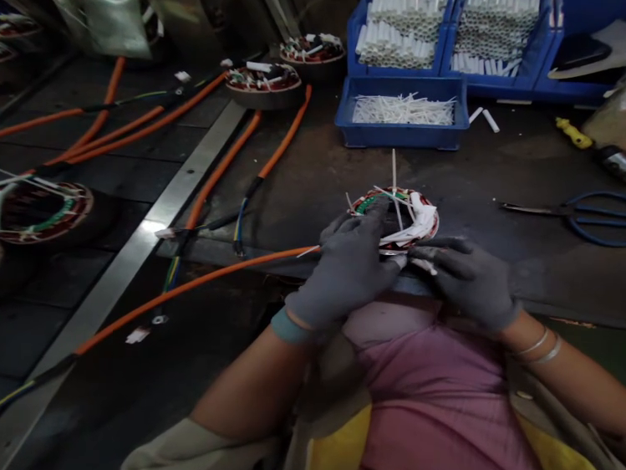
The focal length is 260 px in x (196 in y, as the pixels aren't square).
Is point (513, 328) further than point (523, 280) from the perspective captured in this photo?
No

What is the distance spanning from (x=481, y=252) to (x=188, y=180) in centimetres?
46.9

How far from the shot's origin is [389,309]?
1.406 feet

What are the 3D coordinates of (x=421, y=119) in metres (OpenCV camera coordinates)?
(0.175, -0.255, 0.394)

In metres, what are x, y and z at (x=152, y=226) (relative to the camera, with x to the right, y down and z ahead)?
(-0.225, -0.017, 0.496)

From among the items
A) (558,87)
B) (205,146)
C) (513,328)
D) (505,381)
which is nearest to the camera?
(513,328)

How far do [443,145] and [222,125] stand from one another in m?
0.40

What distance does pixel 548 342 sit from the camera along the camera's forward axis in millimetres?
218

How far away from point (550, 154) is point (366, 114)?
31.8 cm

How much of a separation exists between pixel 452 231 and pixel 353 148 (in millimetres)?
246

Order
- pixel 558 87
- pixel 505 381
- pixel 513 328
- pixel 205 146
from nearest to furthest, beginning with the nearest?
pixel 513 328
pixel 505 381
pixel 558 87
pixel 205 146

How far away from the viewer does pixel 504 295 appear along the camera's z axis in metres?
0.23

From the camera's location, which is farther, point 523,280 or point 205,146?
point 205,146

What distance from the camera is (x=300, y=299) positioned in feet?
0.85

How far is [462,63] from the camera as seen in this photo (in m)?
0.42

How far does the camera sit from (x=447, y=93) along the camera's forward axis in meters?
0.40

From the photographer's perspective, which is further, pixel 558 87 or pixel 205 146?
pixel 205 146

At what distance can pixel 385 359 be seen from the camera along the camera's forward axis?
1.166 ft

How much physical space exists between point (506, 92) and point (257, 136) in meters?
0.44

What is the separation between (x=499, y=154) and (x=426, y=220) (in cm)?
22.7

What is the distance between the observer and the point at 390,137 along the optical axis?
37.8cm

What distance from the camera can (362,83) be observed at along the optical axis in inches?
16.82

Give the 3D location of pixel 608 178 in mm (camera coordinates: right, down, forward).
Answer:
(447, -117, 281)
